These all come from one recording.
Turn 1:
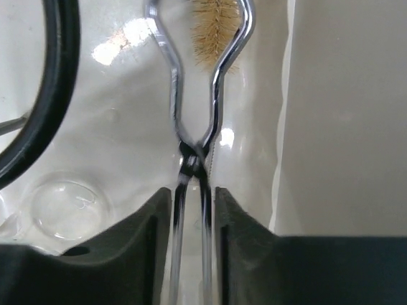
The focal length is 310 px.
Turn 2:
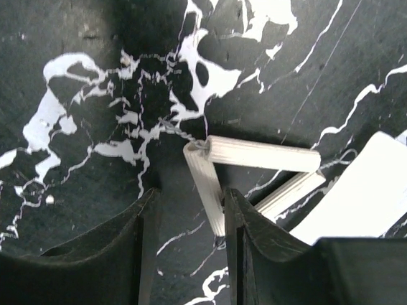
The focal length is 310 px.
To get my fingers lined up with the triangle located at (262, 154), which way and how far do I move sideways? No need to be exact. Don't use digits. Right three centimetres
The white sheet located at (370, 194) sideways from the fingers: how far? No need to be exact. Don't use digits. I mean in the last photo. Right nine centimetres
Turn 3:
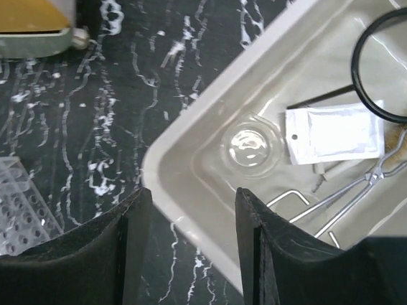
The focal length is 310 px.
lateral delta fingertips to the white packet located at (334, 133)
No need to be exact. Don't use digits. Right fourteen centimetres
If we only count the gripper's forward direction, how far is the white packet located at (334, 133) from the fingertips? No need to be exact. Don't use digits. Fourteen centimetres
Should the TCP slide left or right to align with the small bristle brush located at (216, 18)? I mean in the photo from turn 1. Right
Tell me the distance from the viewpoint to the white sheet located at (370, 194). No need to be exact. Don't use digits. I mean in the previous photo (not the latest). Seventeen centimetres
